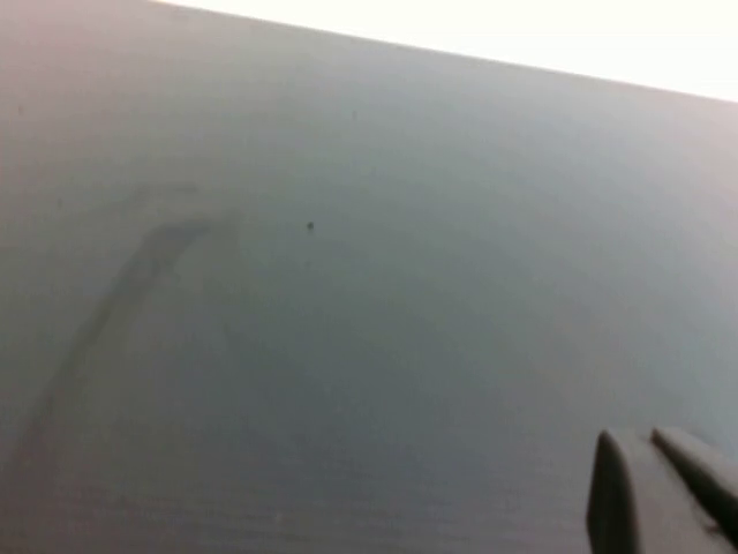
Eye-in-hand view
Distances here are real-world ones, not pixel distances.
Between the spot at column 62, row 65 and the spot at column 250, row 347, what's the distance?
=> My estimate is 8.4 in.
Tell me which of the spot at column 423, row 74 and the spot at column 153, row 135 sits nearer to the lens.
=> The spot at column 153, row 135 is closer.
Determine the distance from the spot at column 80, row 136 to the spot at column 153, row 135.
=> Best guess: 1.1 in.
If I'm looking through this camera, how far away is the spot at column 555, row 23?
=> 17.8 in from the camera.
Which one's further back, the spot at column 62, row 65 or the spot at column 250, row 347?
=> The spot at column 62, row 65, it's more distant.
